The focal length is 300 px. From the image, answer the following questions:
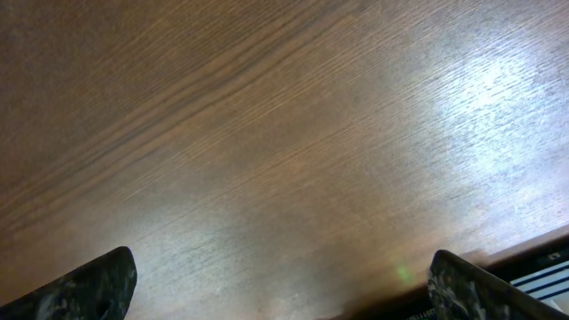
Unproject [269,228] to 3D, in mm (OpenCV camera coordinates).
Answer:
(-15, 69, 299)

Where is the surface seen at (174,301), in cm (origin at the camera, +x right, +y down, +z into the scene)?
(-13.1, 16.7, 35.2)

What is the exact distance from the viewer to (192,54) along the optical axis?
215mm

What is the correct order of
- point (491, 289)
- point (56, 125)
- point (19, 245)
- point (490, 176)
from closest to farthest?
point (491, 289) → point (56, 125) → point (490, 176) → point (19, 245)

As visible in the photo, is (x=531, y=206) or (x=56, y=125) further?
(x=531, y=206)

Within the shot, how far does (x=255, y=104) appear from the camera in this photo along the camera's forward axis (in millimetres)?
235

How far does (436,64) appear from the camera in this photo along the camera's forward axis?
0.223 metres

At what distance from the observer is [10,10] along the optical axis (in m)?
0.198

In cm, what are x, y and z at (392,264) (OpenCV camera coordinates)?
(11.8, 11.4, 32.9)

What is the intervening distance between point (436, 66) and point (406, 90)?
0.026 metres

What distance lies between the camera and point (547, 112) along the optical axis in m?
0.244

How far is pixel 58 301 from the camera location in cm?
6.4

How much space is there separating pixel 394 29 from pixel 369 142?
0.089 metres

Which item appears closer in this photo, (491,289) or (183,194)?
(491,289)

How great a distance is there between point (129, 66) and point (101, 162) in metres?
0.093

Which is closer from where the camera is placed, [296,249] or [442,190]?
[442,190]

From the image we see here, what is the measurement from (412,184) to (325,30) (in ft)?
0.522

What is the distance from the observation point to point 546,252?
31.9cm

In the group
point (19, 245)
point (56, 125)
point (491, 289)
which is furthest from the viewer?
point (19, 245)

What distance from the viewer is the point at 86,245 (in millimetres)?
304

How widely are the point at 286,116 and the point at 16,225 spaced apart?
0.942 feet

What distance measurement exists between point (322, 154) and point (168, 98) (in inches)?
5.23

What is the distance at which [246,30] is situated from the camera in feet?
0.682
